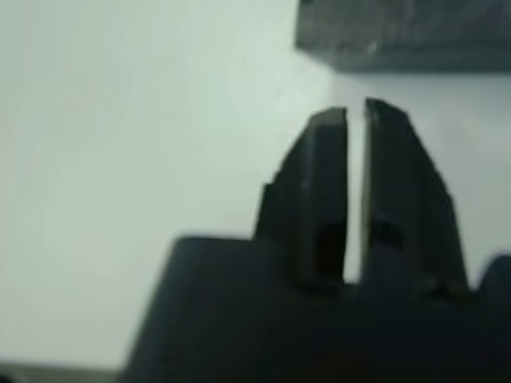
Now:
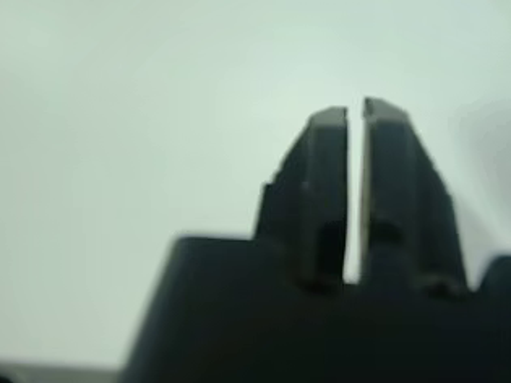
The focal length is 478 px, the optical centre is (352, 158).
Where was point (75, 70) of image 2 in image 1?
out of view
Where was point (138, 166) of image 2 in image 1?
out of view
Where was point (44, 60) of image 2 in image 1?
out of view
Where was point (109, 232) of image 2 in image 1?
out of view
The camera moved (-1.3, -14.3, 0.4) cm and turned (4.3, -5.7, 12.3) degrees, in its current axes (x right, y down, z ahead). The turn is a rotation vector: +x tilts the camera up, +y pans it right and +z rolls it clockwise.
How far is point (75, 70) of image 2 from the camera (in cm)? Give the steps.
Same point in image 1: out of view, so can't triangulate
Depth by eye ≈ 24.7 cm
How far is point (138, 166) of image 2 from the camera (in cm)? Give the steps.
Same point in image 1: out of view, so can't triangulate
Depth by eye ≈ 22.2 cm
